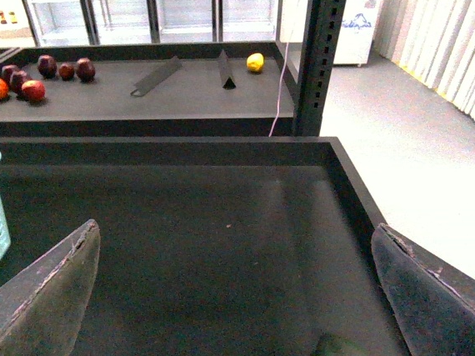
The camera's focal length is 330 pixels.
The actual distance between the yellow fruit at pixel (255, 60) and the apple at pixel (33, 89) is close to eighty-two centimetres.
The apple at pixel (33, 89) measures seven centimetres across.
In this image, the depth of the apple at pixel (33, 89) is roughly one hundred fourteen centimetres.
